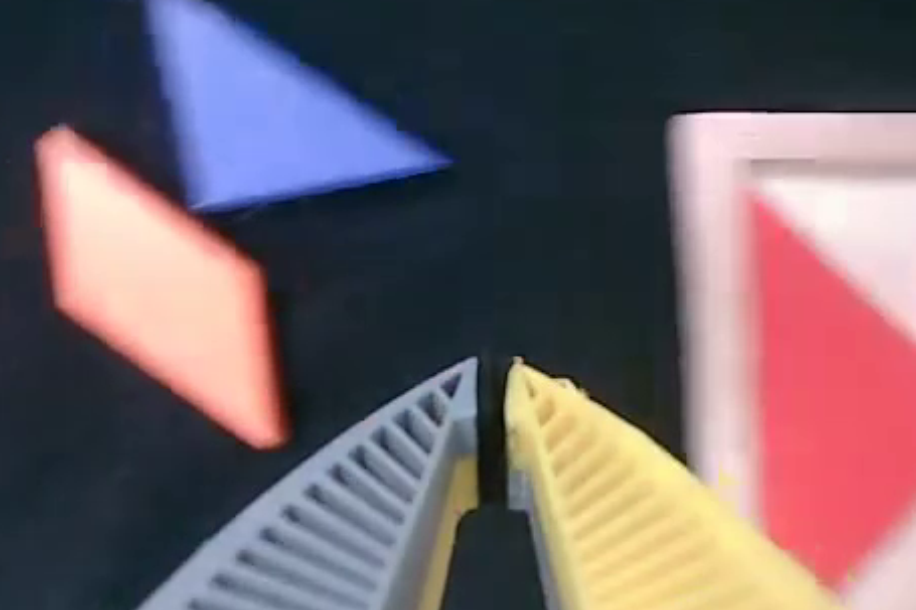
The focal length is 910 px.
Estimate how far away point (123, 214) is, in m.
0.19
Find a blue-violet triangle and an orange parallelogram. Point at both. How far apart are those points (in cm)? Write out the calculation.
Blue-violet triangle: pixel (256, 107), depth ≈ 18.7 cm
Orange parallelogram: pixel (158, 282), depth ≈ 18.5 cm
Gap across the image ≈ 4.1 cm
Depth gap = 18.7 - 18.5 = 0.2 cm
Total distance = √(gap across the image² + depth gap²) = √(4.1² + 0.2²) = 4.1 cm
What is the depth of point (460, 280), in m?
0.19
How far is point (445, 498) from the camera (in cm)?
11.1
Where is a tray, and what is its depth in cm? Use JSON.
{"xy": [707, 282], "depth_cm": 19.0}
